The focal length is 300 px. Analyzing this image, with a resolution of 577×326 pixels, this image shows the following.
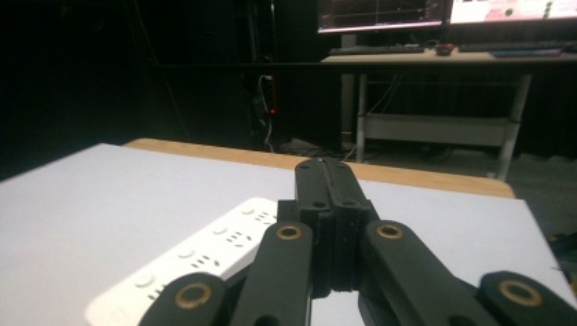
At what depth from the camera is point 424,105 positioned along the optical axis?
6.389 ft

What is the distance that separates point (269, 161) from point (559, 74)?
1007mm

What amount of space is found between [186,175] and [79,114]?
98.2 centimetres

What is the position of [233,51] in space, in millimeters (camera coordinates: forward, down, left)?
(1658, -619, 306)

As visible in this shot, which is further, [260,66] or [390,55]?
[390,55]

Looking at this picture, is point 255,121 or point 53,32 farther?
point 255,121

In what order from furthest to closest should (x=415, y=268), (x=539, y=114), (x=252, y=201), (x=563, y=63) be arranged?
(x=539, y=114) → (x=563, y=63) → (x=252, y=201) → (x=415, y=268)

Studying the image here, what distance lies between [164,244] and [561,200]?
6.789ft

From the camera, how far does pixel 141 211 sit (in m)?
0.419

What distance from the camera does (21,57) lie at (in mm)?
1021

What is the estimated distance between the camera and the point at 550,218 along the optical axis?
1488 mm

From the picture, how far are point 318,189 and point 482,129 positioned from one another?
6.337ft

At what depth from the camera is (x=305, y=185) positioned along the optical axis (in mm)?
90

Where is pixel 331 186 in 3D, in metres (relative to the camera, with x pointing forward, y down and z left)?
(0.088, 0.007, -0.013)

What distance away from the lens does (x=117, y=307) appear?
234mm

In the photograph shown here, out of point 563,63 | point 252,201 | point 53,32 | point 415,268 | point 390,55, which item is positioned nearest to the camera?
point 415,268

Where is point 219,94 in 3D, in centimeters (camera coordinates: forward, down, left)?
(168.7, -38.9, 38.8)

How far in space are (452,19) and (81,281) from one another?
1739mm

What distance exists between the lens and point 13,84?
3.308 ft

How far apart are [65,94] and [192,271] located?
123.6cm

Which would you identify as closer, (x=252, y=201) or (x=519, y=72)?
(x=252, y=201)

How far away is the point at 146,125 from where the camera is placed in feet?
4.798

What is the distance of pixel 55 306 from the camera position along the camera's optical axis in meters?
0.273
